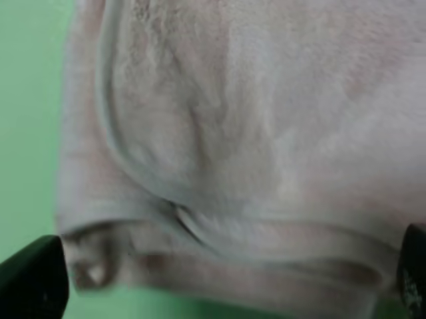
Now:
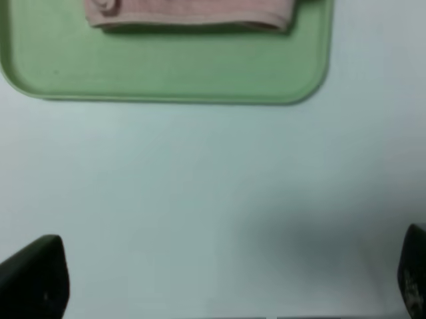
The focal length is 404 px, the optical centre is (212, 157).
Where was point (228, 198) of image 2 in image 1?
out of view
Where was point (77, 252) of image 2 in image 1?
out of view
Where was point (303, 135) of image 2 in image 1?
out of view
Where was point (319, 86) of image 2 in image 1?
out of view
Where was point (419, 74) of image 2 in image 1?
out of view
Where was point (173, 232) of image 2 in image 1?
out of view
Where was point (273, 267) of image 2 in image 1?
out of view
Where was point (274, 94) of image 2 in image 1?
out of view
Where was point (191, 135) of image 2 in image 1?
out of view
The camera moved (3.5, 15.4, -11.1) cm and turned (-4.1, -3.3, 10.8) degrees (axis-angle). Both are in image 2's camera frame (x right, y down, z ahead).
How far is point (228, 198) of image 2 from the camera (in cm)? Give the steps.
Match in image 1: out of view, so can't triangulate
Depth ≈ 35.1 cm
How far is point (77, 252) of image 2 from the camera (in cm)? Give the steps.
Match in image 1: out of view, so can't triangulate
Depth ≈ 36.3 cm
